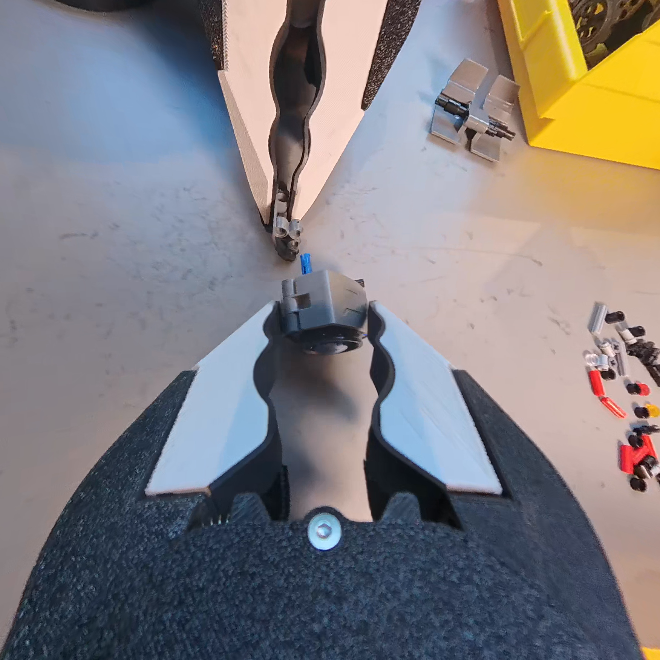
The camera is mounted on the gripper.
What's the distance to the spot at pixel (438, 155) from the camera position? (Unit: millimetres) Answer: 217 millimetres
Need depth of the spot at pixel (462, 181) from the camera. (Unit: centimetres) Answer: 21.6 centimetres
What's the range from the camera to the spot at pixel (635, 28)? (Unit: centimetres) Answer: 24.5 centimetres
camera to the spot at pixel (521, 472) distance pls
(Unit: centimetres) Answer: 6.5 centimetres
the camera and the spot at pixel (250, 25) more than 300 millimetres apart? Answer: nope
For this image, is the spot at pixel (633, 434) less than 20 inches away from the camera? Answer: yep
